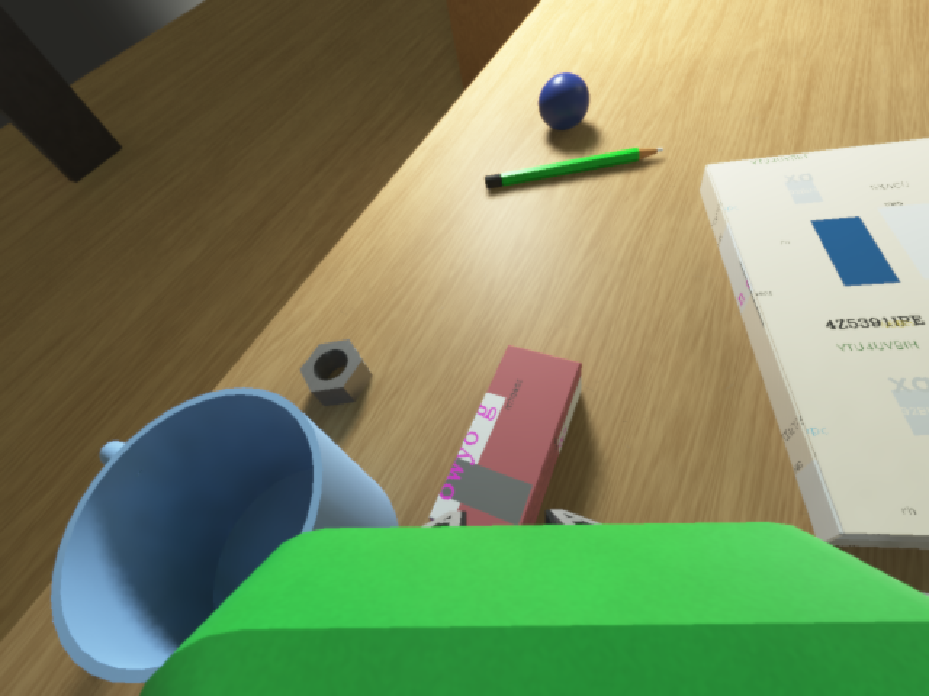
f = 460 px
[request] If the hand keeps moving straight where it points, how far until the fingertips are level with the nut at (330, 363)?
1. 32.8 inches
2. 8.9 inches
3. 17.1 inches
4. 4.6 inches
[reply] 4
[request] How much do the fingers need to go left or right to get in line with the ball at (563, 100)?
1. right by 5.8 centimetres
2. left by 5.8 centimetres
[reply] 1
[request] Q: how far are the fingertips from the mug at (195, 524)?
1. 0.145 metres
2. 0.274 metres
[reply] 1
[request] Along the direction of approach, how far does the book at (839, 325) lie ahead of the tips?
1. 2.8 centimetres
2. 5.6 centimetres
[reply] 2
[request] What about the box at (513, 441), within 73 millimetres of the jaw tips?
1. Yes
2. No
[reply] 1
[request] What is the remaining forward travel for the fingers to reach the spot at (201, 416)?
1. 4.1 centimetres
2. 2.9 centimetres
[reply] 2
